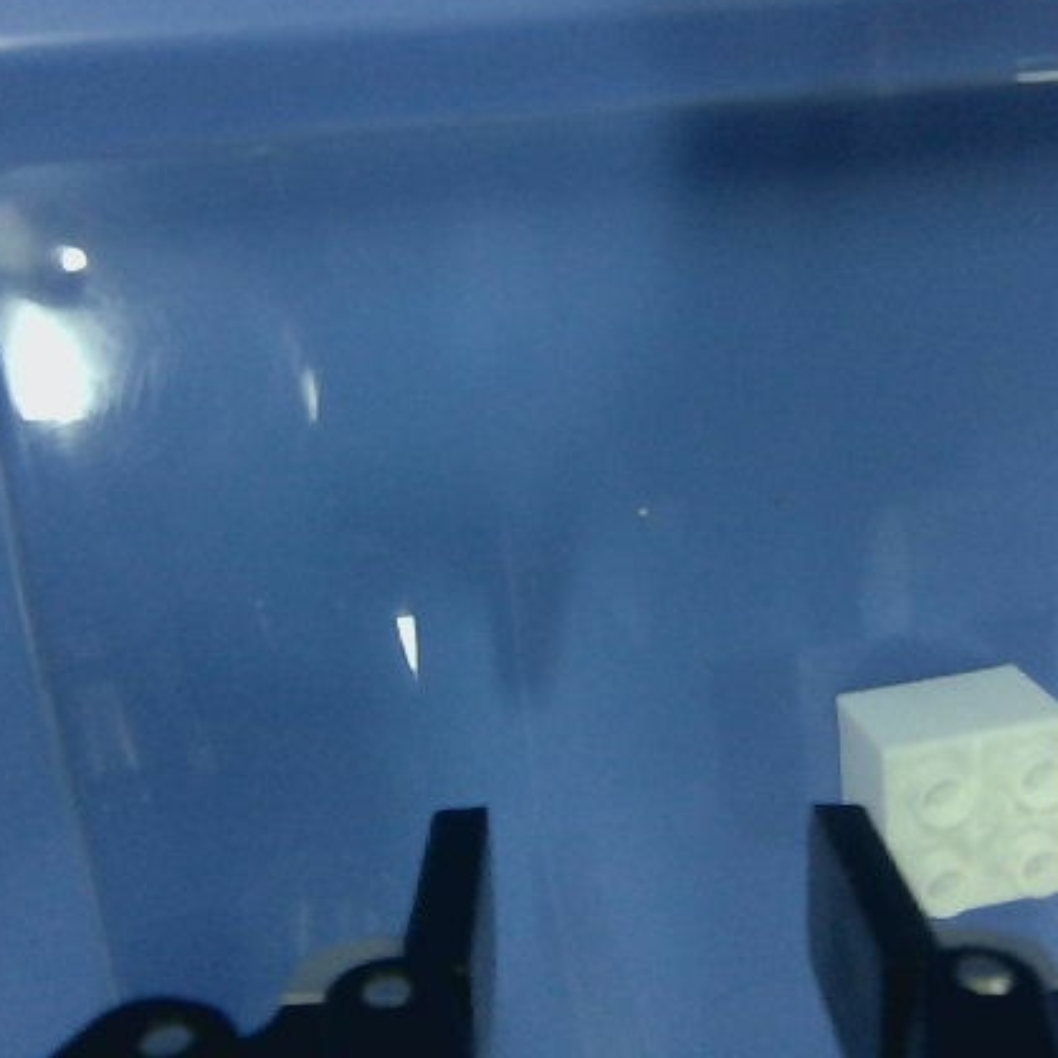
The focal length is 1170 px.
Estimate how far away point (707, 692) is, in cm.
19.3
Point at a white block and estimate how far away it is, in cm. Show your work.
Pixel: (960, 765)
Opposite edges: (945, 679), (985, 906)
Size in the image = √((985 − 945)² + (906 − 679)²) = 230 px
Actual size ≈ 3.6 cm
Depth = focal length × actual size ÷ size in the image = 1170 × 3.6 ÷ 230 = 18.3 cm
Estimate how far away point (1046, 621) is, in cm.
20.0
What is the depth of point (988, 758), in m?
0.181
